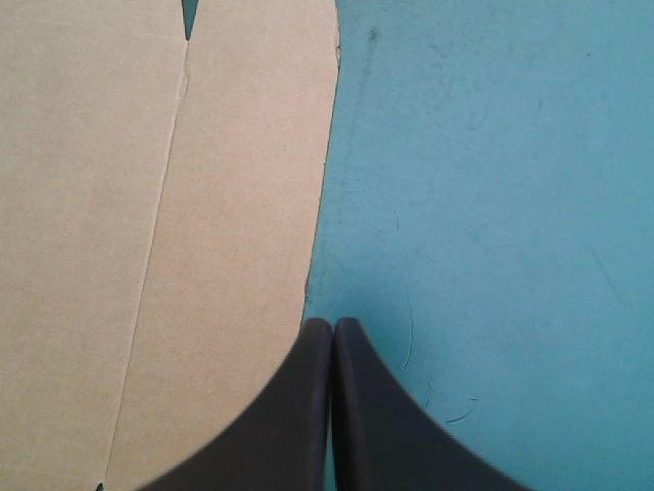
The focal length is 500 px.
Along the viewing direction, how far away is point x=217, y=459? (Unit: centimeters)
6.5 centimeters
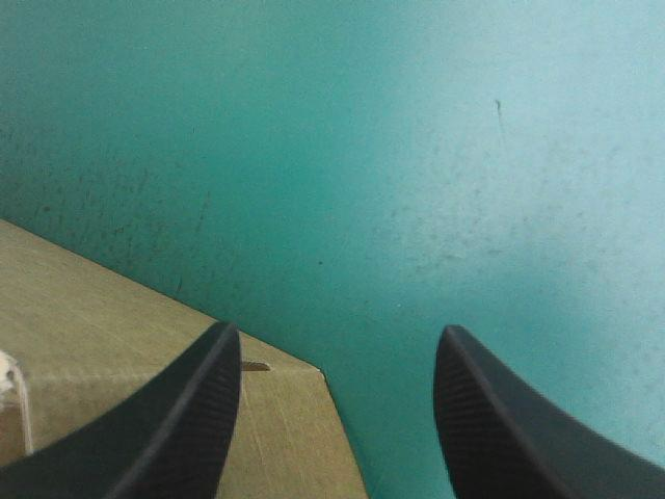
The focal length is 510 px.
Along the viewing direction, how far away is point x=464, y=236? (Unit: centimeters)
24.7 centimeters
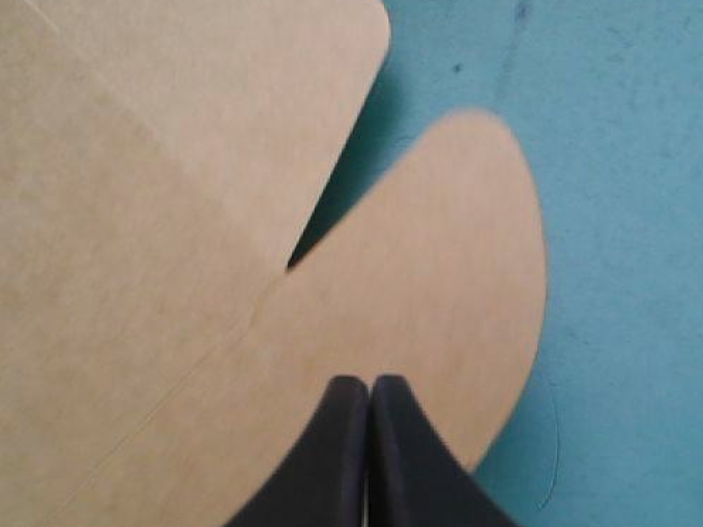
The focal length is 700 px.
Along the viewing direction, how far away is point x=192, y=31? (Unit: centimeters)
32.0 centimeters
